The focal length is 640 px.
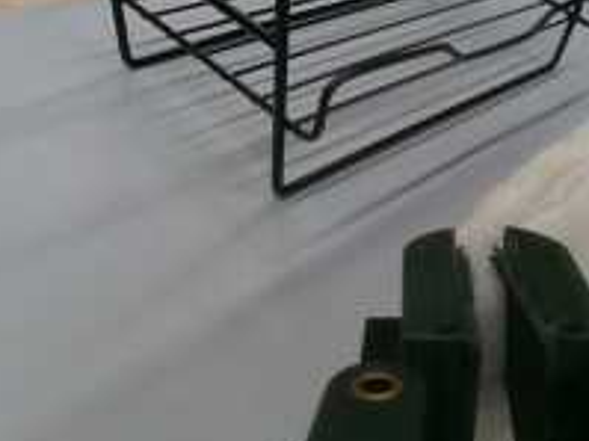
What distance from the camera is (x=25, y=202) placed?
0.240m

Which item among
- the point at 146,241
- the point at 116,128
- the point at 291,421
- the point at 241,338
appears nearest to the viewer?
the point at 291,421

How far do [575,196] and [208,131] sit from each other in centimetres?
19.1

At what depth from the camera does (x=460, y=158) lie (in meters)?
0.279

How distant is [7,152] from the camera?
25.9 cm

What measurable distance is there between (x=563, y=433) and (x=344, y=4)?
1.120ft

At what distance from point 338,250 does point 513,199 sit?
0.124 metres

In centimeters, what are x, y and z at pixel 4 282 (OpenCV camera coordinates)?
(-8.7, 1.9, 21.5)

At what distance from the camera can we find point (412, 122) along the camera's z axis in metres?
0.297

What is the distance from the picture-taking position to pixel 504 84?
1.065ft

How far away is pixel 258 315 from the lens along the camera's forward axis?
0.209 m

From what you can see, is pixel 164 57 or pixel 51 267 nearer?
pixel 51 267

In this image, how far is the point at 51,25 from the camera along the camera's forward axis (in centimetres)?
32.8

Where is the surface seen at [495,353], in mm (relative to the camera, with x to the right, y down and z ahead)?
(30, 20, 91)

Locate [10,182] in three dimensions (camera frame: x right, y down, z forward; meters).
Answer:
(-0.097, -0.013, 0.248)

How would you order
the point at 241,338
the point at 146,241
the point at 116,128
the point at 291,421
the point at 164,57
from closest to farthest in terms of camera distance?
1. the point at 291,421
2. the point at 241,338
3. the point at 146,241
4. the point at 116,128
5. the point at 164,57

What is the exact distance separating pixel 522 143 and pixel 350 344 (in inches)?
5.76

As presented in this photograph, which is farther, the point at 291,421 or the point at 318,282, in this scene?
the point at 318,282

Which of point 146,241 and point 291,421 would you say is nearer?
point 291,421

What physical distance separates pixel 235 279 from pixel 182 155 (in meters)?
0.068

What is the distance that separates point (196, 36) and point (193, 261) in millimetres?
151

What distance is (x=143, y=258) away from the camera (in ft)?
0.735

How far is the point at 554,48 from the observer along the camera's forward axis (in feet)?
1.198
